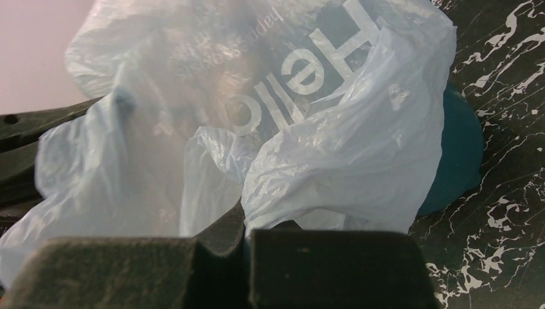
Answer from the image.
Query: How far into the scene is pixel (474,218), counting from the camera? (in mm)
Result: 375
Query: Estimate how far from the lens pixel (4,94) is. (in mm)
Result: 656
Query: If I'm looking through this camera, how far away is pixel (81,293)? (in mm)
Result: 29
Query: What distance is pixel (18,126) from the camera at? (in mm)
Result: 201
